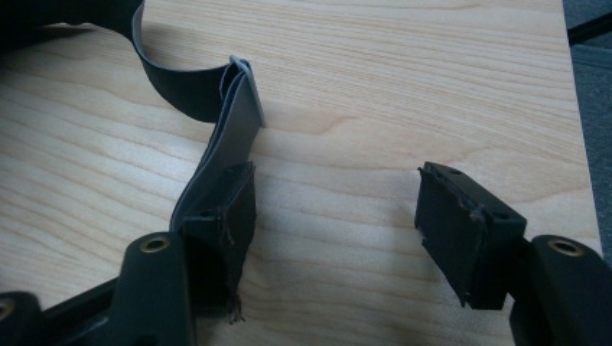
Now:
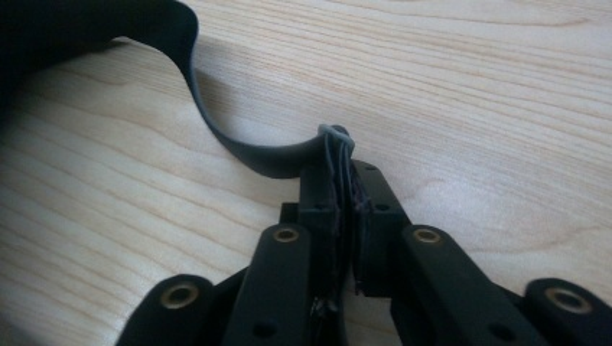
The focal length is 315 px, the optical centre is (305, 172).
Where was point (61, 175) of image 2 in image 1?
[16, 125]
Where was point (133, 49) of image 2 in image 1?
[98, 34]
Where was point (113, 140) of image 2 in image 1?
[69, 99]
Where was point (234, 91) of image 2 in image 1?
[179, 60]
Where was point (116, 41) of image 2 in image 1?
[83, 28]
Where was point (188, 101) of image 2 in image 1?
[139, 69]
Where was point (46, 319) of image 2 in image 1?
out of view
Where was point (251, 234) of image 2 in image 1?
[182, 163]
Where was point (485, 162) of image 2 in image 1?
[393, 103]
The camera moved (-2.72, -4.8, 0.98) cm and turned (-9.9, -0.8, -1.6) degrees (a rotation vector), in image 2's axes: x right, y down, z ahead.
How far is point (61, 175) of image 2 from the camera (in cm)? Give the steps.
In image 1: (16, 125)
Lens distortion: small
With the camera's turn undone = (16, 125) rotated by (9.9, 0.8, 1.6) degrees = (14, 60)
Shift in y = 60 - 175 = -115 px
Pixels from centre = 60 - 172 = -112 px
Depth = (focal length * move down - pixels from centre * move ahead) / shift = (315 * (-4.8) - (-112) * 0.98) / (-115) = (-1512 - (-109.76)) / (-115) = -1402.24 / (-115) = 12.2 cm
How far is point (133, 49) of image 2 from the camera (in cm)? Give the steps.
In image 1: (98, 34)
Lens distortion: small
With the camera's turn undone = (98, 34) rotated by (9.9, 0.8, 1.6) degrees = (89, -42)
Shift in y = -42 - 49 = -91 px
Pixels from centre = -42 - 172 = -214 px
Depth = (focal length * move down - pixels from centre * move ahead) / shift = (315 * (-4.8) - (-214) * 0.98) / (-91) = (-1512 - (-209.72)) / (-91) = -1302.28 / (-91) = 14.3 cm
